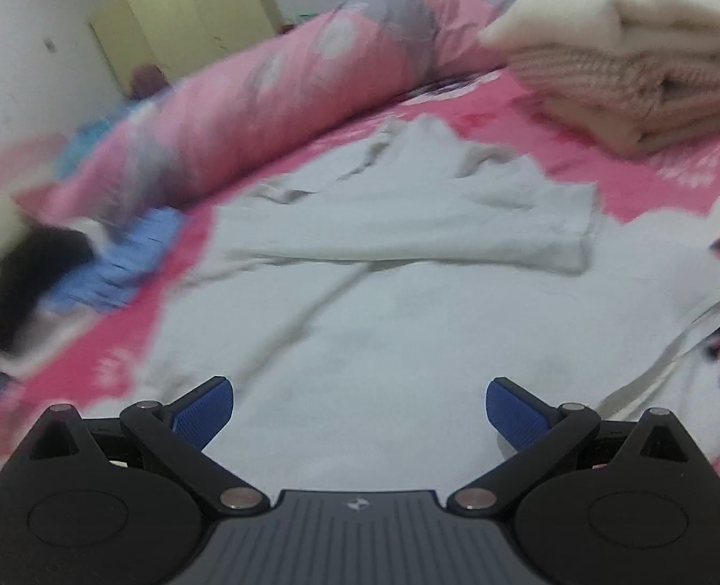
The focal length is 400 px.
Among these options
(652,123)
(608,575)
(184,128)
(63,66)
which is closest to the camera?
(608,575)

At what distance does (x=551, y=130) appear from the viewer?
41.6 centimetres

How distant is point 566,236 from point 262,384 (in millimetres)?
209

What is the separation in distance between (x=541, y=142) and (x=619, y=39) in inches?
7.29

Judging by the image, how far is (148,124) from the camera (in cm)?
70.4

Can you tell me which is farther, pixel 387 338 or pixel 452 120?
pixel 452 120

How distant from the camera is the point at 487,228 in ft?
0.864

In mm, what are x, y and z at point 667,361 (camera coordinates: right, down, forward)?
(135, 31, 134)

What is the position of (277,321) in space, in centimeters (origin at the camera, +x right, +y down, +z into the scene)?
(-6.0, 2.1, 28.8)

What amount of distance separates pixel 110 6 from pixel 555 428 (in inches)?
107.51

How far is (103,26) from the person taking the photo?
160.4cm

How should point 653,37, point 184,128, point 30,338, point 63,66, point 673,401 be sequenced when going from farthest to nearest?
point 63,66 > point 184,128 > point 30,338 > point 653,37 > point 673,401

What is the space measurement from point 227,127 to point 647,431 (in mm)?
786

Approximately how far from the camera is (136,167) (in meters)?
0.693

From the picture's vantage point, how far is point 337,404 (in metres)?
0.207

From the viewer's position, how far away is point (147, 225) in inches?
26.70

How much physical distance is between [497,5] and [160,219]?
0.861 meters

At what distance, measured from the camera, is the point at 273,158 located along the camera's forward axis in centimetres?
76.3

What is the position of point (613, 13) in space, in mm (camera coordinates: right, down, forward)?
(193, -212, 199)

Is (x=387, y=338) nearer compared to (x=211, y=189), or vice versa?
(x=387, y=338)

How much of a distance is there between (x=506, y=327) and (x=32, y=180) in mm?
1847

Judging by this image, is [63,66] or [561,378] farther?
[63,66]

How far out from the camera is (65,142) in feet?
4.671
